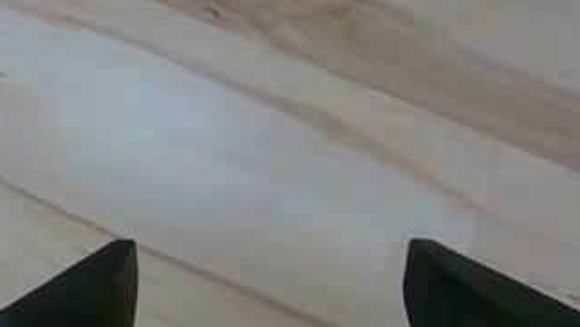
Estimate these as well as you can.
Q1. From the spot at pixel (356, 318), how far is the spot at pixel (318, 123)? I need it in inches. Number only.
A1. 2.6

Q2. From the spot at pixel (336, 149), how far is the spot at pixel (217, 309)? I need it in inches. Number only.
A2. 2.6

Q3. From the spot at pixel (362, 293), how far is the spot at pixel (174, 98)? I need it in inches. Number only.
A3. 3.6

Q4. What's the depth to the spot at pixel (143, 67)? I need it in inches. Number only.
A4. 7.8

